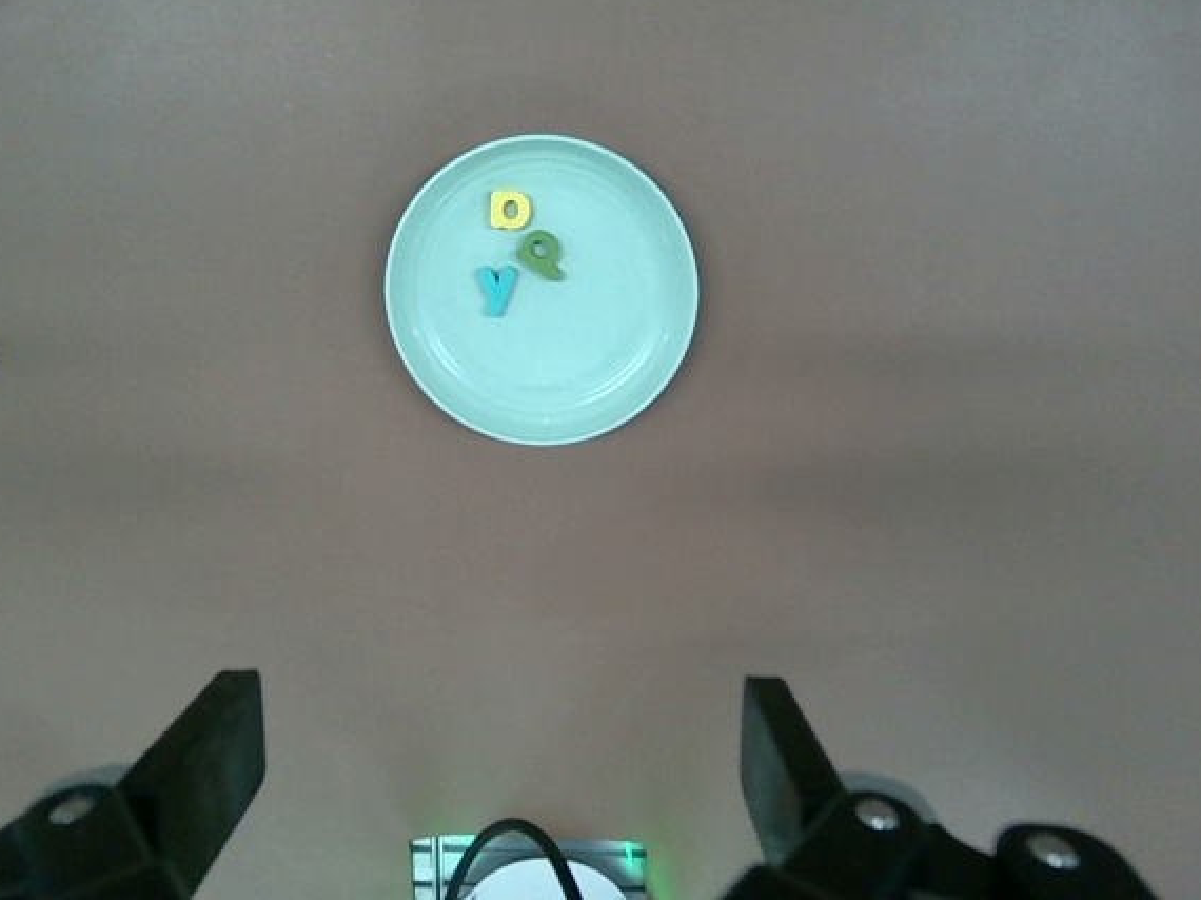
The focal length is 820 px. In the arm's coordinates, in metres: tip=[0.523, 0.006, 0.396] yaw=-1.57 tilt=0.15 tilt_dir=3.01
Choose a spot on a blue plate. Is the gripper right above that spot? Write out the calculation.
Blue plate: at (527, 357)
Going straight down, the gripper lands at: (552, 329)
Error right in the picture ≈ -0.017 m
Error up in the picture ≈ -0.019 m
Picture right, in the arm's axes = (cos(yaw), sin(yaw)) = (cos(-1.57), sin(-1.57)) = (0.001, -1.000)
Picture up, in the arm's axes = (-sin(yaw), cos(yaw)) = (1.000, 0.001)
Move = error right * picture right + error up * picture up = -0.017 * (0.001, -1.000) + (-0.019) * (1.000, 0.001) = (-0.019, 0.017) m
Target = tip + move = (0.523, 0.006) + (-0.019, 0.017) = (0.504, 0.023) m
Length of the move = sqrt((-0.019)^2 + 0.017^2) = 0.025 m
Lined up (within 0.02 m)? 0.025 >= 0.02, so no
